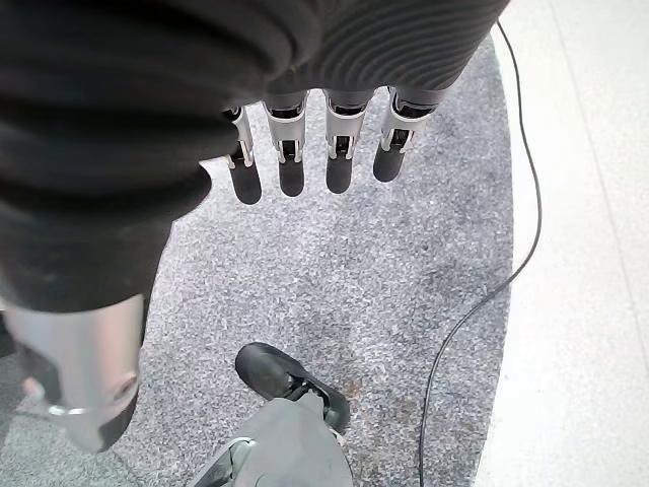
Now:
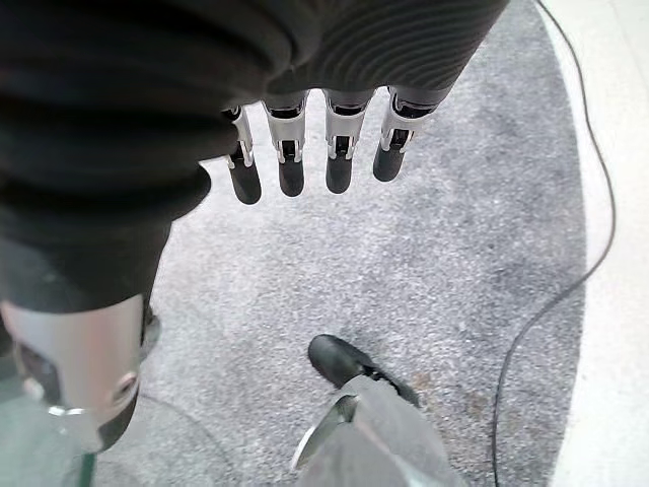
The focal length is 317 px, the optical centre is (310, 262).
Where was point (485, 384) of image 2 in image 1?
[414, 387]
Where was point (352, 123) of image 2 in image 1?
on the gripper
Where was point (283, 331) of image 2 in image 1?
[209, 340]
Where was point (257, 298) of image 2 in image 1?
[181, 304]
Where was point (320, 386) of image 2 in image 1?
[248, 398]
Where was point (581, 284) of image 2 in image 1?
[507, 286]
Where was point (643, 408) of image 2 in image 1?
[559, 407]
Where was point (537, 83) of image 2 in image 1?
[477, 83]
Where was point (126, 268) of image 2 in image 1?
on the gripper
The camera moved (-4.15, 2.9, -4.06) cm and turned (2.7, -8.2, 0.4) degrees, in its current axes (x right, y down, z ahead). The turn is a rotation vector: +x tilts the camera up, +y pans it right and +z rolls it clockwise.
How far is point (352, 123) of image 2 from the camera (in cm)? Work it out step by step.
In image 1: it moves with the camera, so can't triangulate
Depth by eye: about 14.1 cm
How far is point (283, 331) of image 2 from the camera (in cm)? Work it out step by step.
In image 1: (209, 340)
Lens distortion: small
Corrected for the turn = (209, 340) rotated by (-2.7, 8.2, -0.4) degrees = (257, 354)
Parallax in x = 257 - 283 = -26 px
Pixels from centre = 257 - 310 = -53 px
Depth = (focal length * move right - pixels from centre * move ahead) / parallax = (317 * (-4.15) - (-53) * (-4.06)) / (-26) = (-1315.55 - 215.18) / (-26) = -1530.73 / (-26) = 58.9 cm
